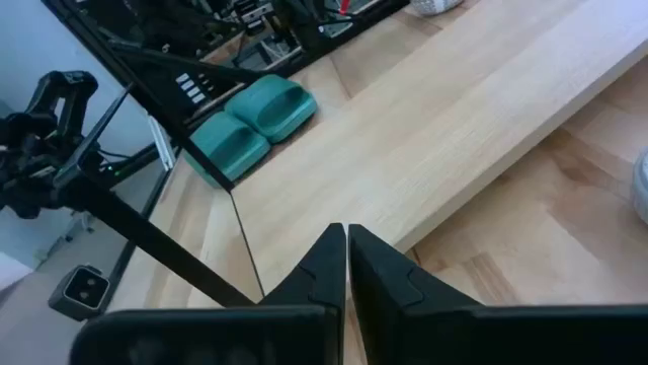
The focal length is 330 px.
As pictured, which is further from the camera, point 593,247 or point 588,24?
point 588,24

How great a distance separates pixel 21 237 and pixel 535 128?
14.833ft

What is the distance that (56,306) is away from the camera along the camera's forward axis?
0.36 meters

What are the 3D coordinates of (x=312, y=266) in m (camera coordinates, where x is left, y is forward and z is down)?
(0.002, 0.074, 0.019)

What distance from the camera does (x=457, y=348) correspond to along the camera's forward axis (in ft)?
0.14

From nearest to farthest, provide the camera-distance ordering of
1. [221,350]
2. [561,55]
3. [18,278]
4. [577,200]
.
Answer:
[221,350], [577,200], [561,55], [18,278]

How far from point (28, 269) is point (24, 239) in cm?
30.4

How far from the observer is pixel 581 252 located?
178 mm

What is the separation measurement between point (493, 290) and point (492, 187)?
0.271ft

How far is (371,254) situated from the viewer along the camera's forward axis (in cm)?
8.2

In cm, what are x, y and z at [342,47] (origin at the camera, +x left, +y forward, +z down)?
(-4.1, 65.5, -26.5)

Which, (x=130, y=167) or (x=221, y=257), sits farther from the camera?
(x=130, y=167)

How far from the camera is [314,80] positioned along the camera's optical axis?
1.973 feet

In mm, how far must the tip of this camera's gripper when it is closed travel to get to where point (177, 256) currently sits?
154

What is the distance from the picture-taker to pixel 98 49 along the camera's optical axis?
0.61 meters

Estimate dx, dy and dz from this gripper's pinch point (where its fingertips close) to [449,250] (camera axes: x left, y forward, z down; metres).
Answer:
(-0.074, 0.111, 0.028)

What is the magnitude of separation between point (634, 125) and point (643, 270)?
0.11 metres

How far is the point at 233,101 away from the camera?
529 millimetres

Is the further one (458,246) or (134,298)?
(134,298)

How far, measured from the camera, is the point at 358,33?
26.12 inches

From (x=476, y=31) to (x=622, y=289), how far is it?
26.9cm

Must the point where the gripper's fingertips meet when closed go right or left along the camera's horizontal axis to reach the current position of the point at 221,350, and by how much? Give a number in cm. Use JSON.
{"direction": "left", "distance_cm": 2.1}

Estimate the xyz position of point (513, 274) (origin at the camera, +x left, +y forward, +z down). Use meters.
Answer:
(-0.110, 0.188, 0.054)

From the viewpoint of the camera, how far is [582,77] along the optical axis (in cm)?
20.9

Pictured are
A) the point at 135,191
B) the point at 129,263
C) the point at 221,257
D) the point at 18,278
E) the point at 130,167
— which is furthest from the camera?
the point at 18,278

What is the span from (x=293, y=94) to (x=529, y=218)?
14.75 inches

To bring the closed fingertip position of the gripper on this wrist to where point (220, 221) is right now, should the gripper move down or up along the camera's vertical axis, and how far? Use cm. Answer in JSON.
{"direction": "down", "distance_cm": 3.2}
